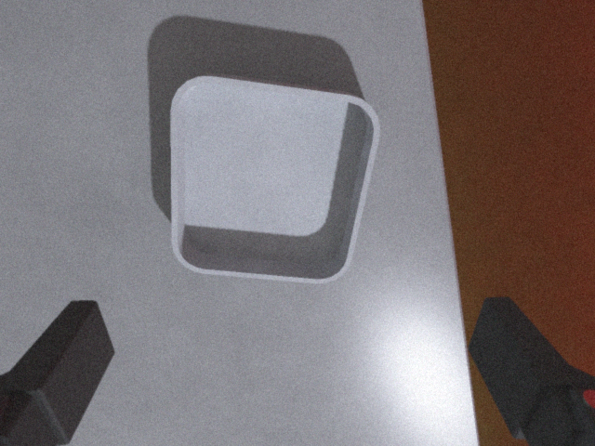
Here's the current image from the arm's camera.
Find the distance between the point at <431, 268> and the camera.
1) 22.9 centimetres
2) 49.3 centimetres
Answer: 1
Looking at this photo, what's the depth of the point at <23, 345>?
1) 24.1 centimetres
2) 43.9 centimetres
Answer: 1
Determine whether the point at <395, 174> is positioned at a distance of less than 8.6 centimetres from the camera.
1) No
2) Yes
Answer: 1
